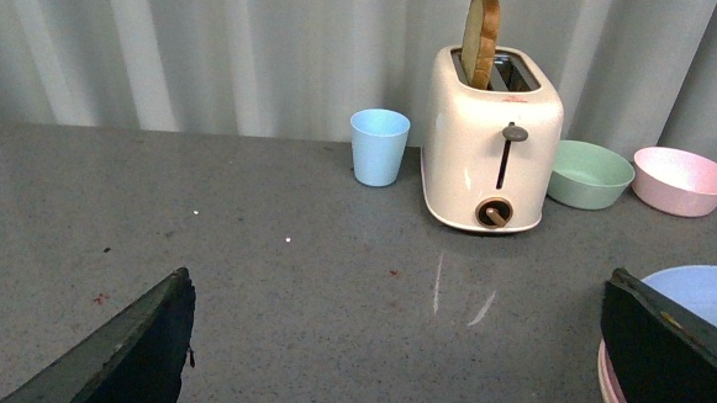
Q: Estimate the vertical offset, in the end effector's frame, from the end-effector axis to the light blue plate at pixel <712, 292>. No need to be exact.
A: The gripper should go 22cm down.
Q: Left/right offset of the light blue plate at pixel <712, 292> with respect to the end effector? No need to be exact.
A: That's 30cm right.
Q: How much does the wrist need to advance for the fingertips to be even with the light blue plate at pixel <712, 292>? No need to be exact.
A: 24cm or so.
